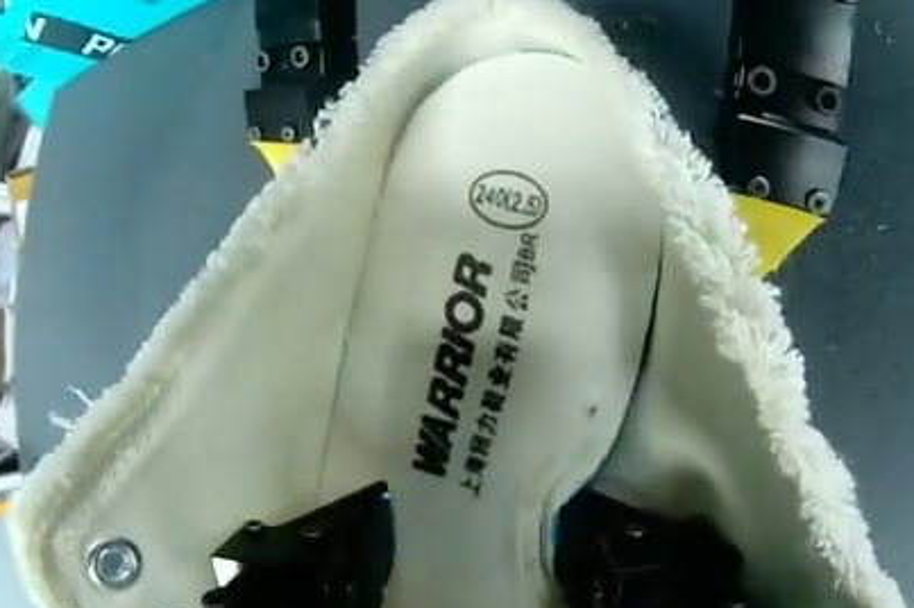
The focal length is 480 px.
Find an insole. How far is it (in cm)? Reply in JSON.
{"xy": [502, 302], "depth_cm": 9.6}
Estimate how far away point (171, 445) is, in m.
0.068
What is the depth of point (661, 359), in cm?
8.8
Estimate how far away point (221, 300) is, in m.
0.071
